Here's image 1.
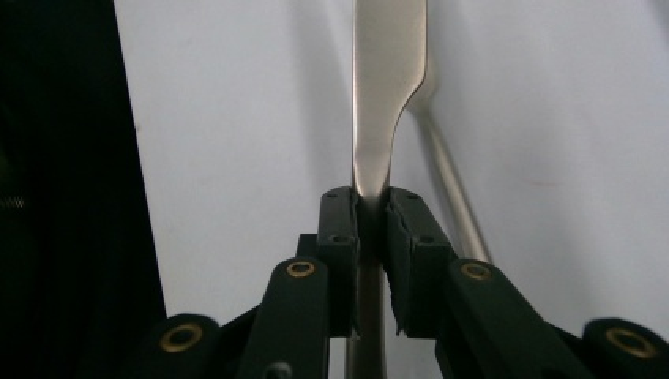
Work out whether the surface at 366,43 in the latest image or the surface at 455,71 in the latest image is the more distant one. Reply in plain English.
The surface at 455,71 in the latest image, it's more distant.
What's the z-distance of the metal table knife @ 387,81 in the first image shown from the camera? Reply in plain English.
9.1 centimetres or so.
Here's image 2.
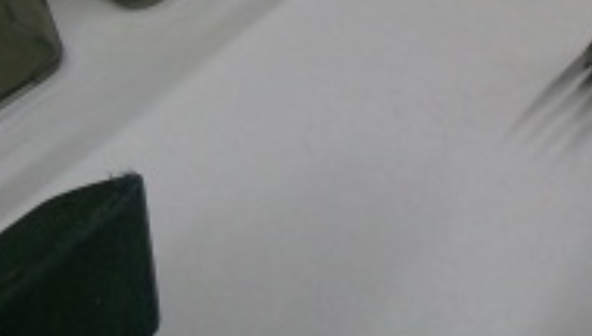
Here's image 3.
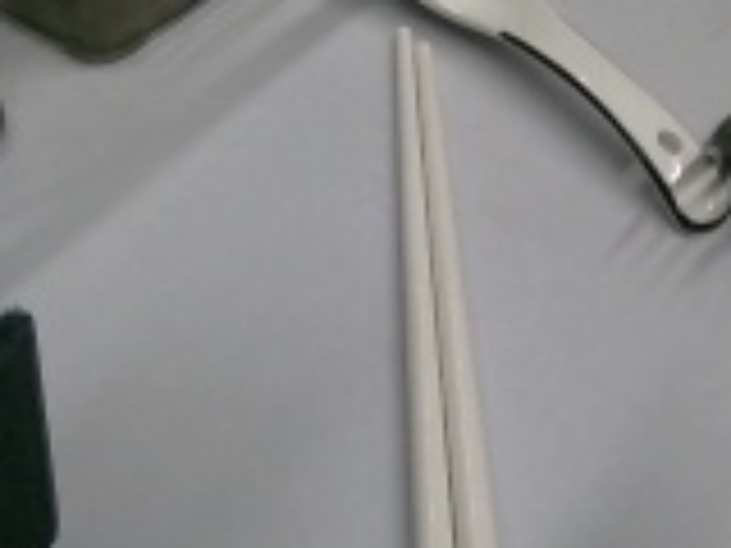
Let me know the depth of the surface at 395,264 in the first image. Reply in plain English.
Depth: 8.4 centimetres.
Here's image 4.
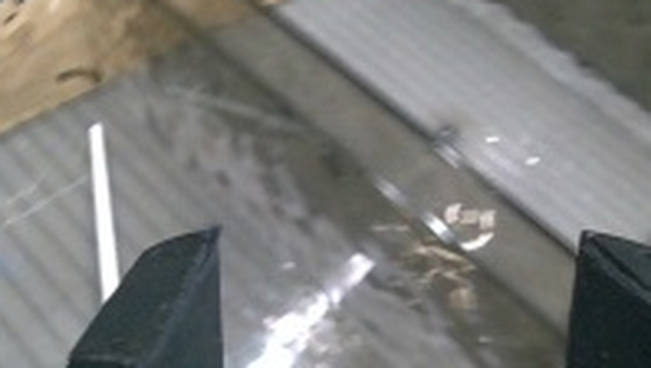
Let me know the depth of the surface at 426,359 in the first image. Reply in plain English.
Close to 11.3 centimetres.
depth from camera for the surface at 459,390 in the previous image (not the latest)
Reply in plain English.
Maybe 18.7 centimetres.
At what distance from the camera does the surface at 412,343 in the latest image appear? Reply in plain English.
23.1 centimetres.
